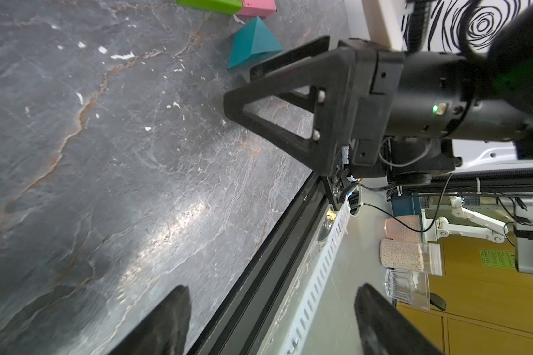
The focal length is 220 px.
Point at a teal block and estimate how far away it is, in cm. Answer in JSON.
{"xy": [255, 43], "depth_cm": 18.7}
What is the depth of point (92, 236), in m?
0.113
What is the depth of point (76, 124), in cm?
11.2
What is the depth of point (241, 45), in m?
0.196
